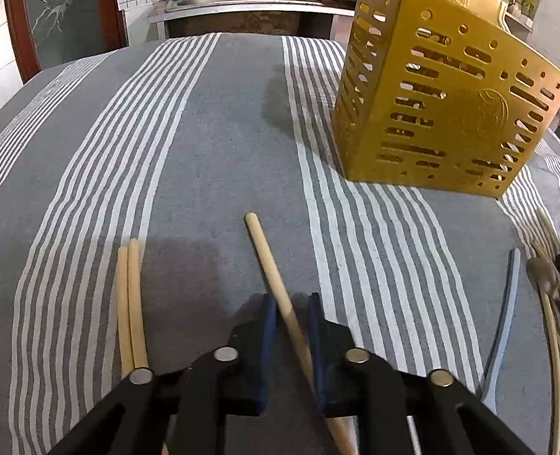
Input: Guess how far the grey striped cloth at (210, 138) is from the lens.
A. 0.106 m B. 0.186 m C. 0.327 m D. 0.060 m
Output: B
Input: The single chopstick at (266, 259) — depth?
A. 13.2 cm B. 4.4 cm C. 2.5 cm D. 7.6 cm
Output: A
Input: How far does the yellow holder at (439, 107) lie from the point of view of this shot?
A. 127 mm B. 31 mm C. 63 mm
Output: A
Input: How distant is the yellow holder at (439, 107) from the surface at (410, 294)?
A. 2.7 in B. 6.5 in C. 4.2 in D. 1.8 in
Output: C
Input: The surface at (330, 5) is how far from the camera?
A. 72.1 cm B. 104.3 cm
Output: A
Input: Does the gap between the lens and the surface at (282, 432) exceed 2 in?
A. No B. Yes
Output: B
